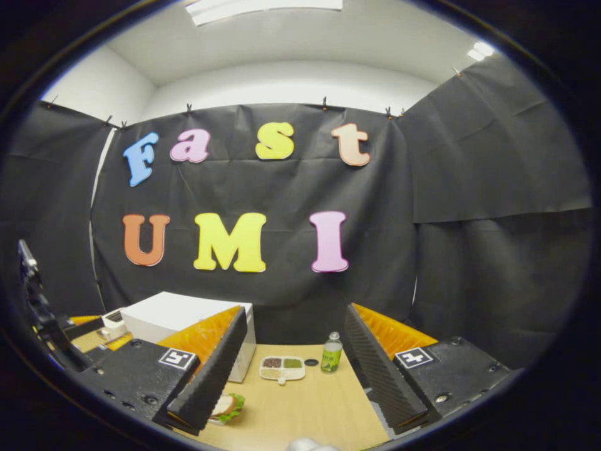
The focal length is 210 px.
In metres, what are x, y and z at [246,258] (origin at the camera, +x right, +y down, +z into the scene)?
(-0.252, 0.174, 0.901)

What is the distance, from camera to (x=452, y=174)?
2.135ft

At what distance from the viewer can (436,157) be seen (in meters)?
0.740

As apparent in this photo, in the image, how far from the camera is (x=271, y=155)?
951 millimetres

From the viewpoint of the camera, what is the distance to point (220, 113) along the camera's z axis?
3.042 feet

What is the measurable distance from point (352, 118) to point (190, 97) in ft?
3.411

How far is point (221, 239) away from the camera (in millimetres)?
901

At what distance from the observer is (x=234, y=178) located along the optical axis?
931 millimetres

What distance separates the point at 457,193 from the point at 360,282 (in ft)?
2.123

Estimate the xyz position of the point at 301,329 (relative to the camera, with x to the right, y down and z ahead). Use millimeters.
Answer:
(12, 581, 865)

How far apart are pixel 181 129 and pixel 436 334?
179.2cm

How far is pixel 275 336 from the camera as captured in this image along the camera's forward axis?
85.2cm

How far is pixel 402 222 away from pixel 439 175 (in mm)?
334

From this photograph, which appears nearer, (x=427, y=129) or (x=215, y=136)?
(x=427, y=129)

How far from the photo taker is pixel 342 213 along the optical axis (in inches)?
36.55

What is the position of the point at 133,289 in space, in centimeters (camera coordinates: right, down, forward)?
(-95.2, 41.1, 79.2)

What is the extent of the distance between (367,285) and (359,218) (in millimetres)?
373

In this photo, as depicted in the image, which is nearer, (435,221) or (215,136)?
(435,221)

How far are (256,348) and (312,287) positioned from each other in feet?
1.350

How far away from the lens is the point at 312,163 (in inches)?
37.58

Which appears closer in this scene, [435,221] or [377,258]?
[435,221]
